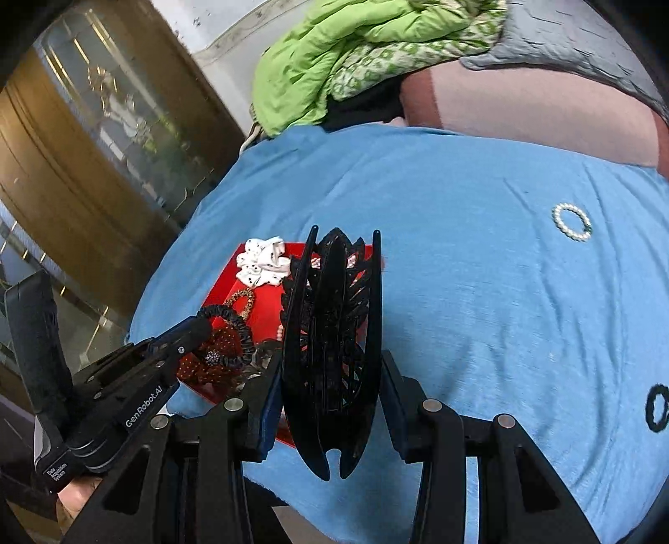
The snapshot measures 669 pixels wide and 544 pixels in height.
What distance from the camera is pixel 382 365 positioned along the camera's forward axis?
0.335 ft

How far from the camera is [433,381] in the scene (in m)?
0.21

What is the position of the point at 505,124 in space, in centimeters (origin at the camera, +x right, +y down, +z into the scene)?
(38.7, -35.9, 37.8)

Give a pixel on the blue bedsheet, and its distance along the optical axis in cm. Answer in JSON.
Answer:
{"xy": [481, 314], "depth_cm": 23.3}

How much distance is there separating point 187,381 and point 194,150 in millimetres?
1055

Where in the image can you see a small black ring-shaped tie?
(657, 406)

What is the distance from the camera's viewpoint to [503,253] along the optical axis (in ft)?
0.85

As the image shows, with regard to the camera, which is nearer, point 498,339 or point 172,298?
point 498,339

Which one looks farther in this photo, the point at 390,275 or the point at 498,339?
the point at 390,275

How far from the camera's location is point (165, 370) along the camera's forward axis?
4.66 inches

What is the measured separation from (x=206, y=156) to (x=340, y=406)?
1217mm

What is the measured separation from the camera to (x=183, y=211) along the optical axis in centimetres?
94.4

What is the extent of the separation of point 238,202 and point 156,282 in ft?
0.94

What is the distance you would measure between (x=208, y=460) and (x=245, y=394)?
3.6cm

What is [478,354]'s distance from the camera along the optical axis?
0.689 feet

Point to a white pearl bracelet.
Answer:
[572,221]

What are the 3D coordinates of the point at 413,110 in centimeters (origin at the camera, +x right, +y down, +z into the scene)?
(20.6, -43.8, 50.0)

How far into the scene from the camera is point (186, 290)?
1.483 feet

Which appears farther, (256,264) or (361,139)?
(361,139)

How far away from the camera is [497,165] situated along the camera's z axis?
345mm
